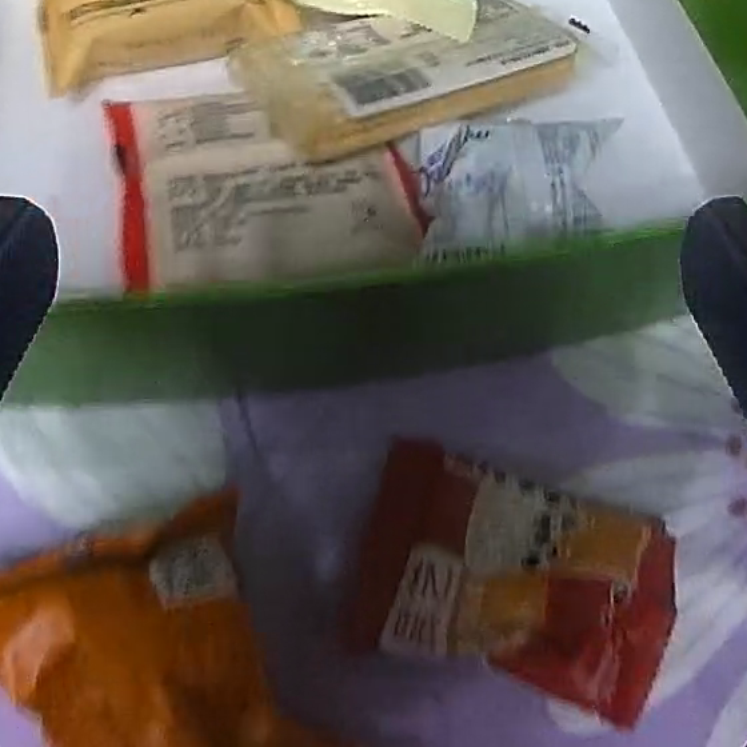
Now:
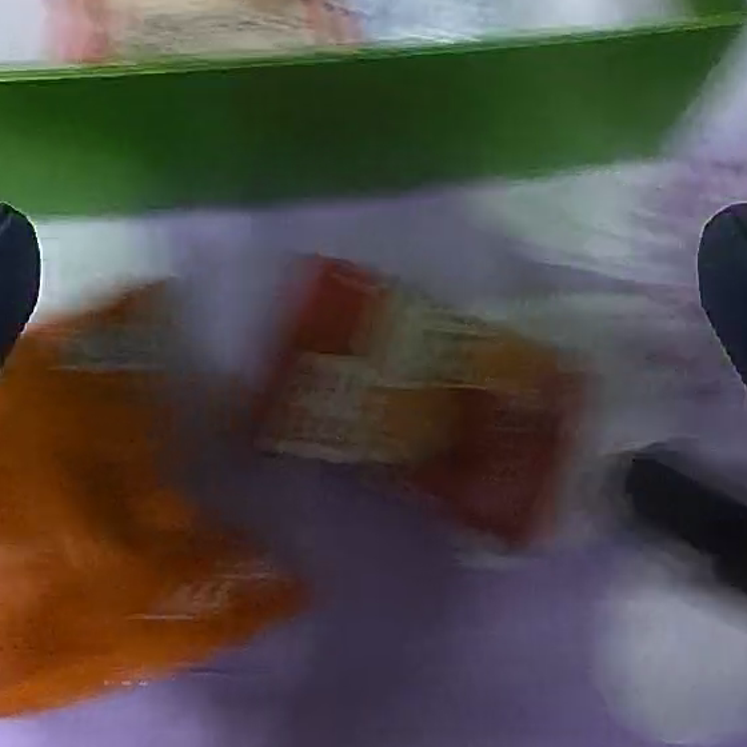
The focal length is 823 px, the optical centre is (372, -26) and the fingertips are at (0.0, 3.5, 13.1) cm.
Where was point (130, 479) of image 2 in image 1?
[231, 705]
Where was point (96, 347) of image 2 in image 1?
[180, 570]
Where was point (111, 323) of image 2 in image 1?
[191, 540]
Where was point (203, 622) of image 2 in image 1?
out of view
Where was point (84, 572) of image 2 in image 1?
out of view
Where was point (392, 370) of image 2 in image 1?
[489, 558]
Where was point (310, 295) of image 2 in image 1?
[398, 479]
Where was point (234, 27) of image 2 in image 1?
[297, 195]
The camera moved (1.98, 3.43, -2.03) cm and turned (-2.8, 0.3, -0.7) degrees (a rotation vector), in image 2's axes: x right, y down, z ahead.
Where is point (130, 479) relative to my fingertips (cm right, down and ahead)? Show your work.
Match in image 1: (231, 705)
Lens distortion: too large to triangulate
Estimated depth ≈ 14.0 cm
Right of the camera ≈ -4.9 cm
Down from the camera ≈ 10.3 cm
From the fingertips = (right, down, depth) - fingertips = (-4.9, 10.3, 14.0) - (0.0, 3.5, 13.1) = (-4.9, 6.8, 0.9) cm
Between the fingers? no
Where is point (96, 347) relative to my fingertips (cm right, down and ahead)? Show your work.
Match in image 1: (180, 570)
Lens distortion: too large to triangulate
Estimated depth ≈ 16.8 cm
Right of the camera ≈ -6.3 cm
Down from the camera ≈ 8.6 cm
From the fingertips = (right, down, depth) - fingertips = (-6.3, 8.6, 16.8) - (0.0, 3.5, 13.1) = (-6.3, 5.1, 3.7) cm
Between the fingers? no
